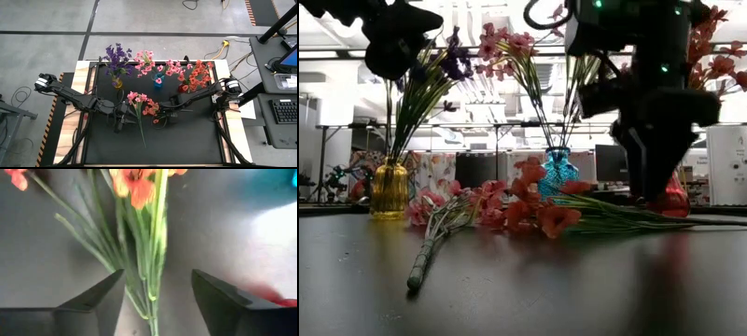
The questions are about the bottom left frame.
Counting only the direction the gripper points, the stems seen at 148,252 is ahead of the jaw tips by 3.4 centimeters.
